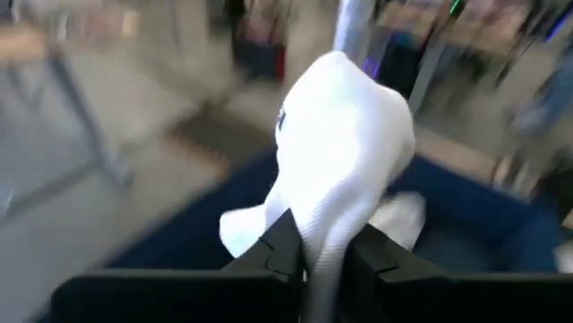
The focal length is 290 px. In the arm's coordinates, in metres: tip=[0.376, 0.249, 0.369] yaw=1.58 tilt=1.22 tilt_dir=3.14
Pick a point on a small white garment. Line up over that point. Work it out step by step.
Small white garment: pixel (345, 130)
Going straight down, the gripper lands at: (315, 214)
Offset right in the image ≈ 0.006 m
Offset up in the image ≈ 0.004 m
Image right, in the arm's axes = (cos(yaw), sin(yaw)) = (cos(1.58), sin(1.58)) = (-0.009, 1.000)
Image up, in the arm's axes = (-sin(yaw), cos(yaw)) = (-1.000, -0.009)
Move = offset right × image right + offset up × image up = 0.006 × (-0.009, 1.000) + 0.004 × (-1.000, -0.009) = (-0.004, 0.006) m
Goal = tip + move = (0.376, 0.249) + (-0.004, 0.006) = (0.372, 0.255) m
Length of the move = √((-0.004)² + 0.006²) = 0.007 m
Lined up before the move (within 0.02 m)? 0.007 < 0.02, so yes
